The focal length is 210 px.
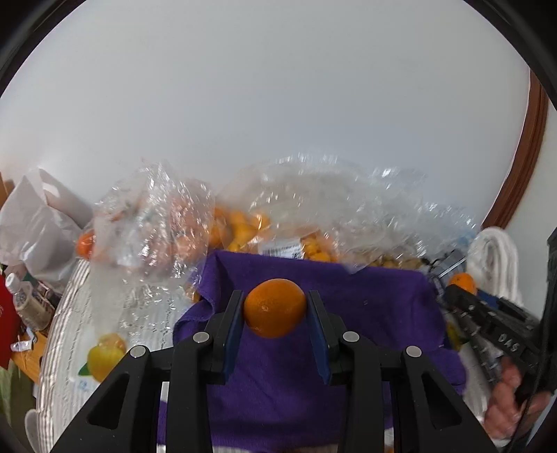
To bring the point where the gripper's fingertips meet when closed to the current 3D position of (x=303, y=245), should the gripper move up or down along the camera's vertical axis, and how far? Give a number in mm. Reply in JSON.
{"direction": "up", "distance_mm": 30}

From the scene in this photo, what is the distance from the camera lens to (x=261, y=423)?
145 mm

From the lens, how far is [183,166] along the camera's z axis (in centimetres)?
29.4

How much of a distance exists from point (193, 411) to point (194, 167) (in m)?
0.317

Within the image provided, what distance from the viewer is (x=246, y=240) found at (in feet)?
0.871

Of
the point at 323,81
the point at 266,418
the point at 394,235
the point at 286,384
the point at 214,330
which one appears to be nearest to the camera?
the point at 214,330

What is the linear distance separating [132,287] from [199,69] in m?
0.300

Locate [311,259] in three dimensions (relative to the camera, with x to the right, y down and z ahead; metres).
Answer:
(0.047, 0.023, 0.278)

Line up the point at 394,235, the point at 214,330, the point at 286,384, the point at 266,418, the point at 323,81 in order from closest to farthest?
the point at 214,330 → the point at 266,418 → the point at 286,384 → the point at 323,81 → the point at 394,235

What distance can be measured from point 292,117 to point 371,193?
16.1 centimetres

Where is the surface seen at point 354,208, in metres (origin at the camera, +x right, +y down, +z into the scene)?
(0.119, -0.051, 0.304)

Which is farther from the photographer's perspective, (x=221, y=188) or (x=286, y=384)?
(x=221, y=188)

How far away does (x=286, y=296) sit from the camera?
0.346 ft

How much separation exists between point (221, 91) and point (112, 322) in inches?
12.78

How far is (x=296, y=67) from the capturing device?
213 millimetres

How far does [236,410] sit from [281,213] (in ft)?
0.765

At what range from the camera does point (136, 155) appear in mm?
274

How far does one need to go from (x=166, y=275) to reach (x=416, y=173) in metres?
0.358

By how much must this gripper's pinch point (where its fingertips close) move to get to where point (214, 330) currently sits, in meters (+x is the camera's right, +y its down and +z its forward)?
(-0.026, 0.003, -0.047)

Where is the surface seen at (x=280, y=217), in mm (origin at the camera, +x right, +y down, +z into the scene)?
(6, -32, 274)

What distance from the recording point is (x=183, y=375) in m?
0.055

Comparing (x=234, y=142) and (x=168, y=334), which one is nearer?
(x=168, y=334)

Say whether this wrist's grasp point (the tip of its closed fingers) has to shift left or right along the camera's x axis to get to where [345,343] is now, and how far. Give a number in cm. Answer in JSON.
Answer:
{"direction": "right", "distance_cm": 2.7}

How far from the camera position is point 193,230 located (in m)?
0.245

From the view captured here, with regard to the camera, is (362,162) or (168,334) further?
(362,162)

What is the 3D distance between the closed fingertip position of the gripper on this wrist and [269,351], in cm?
10.9

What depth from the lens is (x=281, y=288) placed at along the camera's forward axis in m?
0.108
